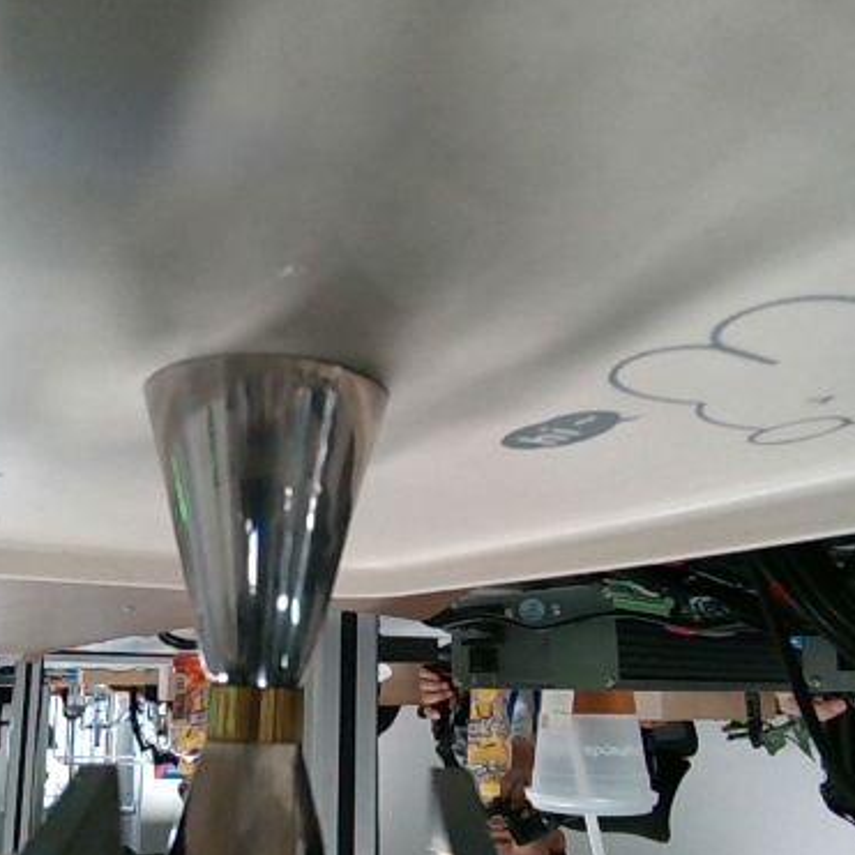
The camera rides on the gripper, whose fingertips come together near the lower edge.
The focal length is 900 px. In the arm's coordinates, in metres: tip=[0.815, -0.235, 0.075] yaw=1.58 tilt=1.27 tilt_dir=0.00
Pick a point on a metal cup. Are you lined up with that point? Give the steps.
Metal cup: at (263, 475)
Spot straight below the gripper: (274, 439)
Gap right in the picture ≈ 0.000 m
Gap up in the picture ≈ 0.040 m (measured parallel to the ground, though from here the point appears below the landing spot)
Picture right, in the arm's axes = (cos(yaw), sin(yaw)) = (cos(1.58), sin(1.58)) = (-0.009, 1.000)
Picture up, in the arm's axes = (-sin(yaw), cos(yaw)) = (-1.000, -0.009)
Move = gap right * picture right + gap up * picture up = 0.000 * (-0.009, 1.000) + 0.040 * (-1.000, -0.009) = (-0.040, 0.000) m
New position = tip + move = (0.815, -0.235) + (-0.040, 0.000) = (0.775, -0.235) m
Distance to move = sqrt((-0.040)^2 + 0.000^2) = 0.040 m
Lined up (within 0.02 m)? 0.040 >= 0.02, so no
